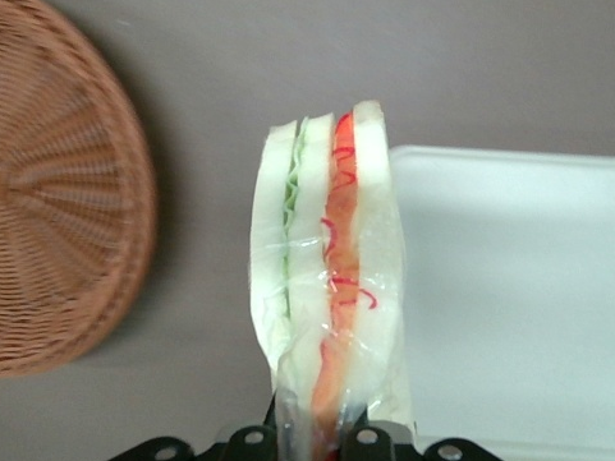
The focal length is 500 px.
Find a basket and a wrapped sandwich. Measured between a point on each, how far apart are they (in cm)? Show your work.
Basket: pixel (27, 183), depth ≈ 37.7 cm
Wrapped sandwich: pixel (327, 295), depth ≈ 13.7 cm
Gap in the image plane ≈ 25.4 cm
Depth gap = 37.7 − 13.7 = 24.0 cm
Distance = √(gap in the image plane² + depth gap²) = √(25.4² + 24.0²) = 34.9 cm
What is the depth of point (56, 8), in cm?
36.1
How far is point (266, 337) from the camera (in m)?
0.140
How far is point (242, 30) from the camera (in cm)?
35.9
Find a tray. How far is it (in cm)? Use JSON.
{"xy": [590, 309], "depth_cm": 39.4}
